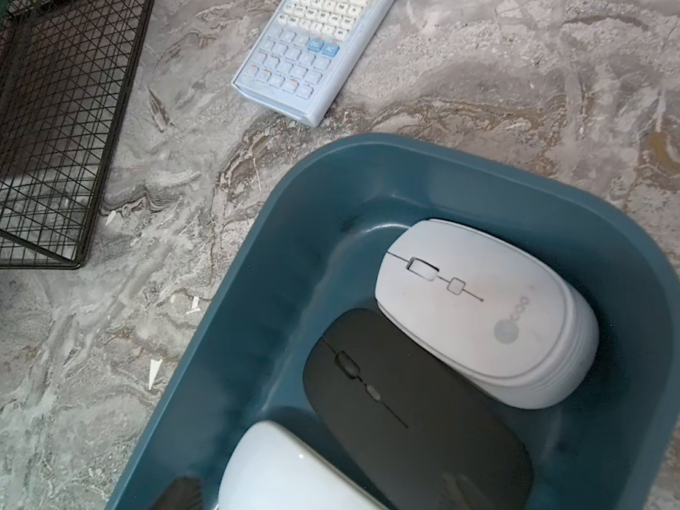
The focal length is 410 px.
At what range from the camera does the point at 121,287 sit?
0.30 metres

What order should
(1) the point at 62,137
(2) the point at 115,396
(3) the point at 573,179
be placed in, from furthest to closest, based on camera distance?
(1) the point at 62,137 > (2) the point at 115,396 > (3) the point at 573,179

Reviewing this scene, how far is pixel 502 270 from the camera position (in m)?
0.19

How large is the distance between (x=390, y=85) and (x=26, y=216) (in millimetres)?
338

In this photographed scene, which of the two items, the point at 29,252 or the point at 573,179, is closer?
the point at 573,179

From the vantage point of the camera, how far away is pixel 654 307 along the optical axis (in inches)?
5.46

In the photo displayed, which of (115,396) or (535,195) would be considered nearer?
(535,195)

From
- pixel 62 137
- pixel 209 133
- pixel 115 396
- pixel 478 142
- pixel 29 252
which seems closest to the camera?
pixel 478 142

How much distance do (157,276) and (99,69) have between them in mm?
228

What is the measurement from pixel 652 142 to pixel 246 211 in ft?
0.76

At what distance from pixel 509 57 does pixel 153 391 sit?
11.60 inches

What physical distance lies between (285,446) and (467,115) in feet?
0.65

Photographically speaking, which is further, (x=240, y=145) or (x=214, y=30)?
(x=214, y=30)

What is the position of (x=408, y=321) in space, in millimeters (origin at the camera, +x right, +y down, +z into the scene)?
(32, 30, 201)

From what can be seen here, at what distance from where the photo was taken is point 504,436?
179mm

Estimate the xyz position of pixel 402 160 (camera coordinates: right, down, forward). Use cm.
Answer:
(2.7, -4.0, 18.8)

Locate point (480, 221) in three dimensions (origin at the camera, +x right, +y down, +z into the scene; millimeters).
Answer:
(65, -15, 197)

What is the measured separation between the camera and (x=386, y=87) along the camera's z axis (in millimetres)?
274

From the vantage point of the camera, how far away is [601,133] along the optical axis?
0.722 feet

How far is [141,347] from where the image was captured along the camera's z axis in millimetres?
278

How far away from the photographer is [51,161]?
14.79 inches

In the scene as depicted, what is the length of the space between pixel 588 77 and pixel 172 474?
290 mm

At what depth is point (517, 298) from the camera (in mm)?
180
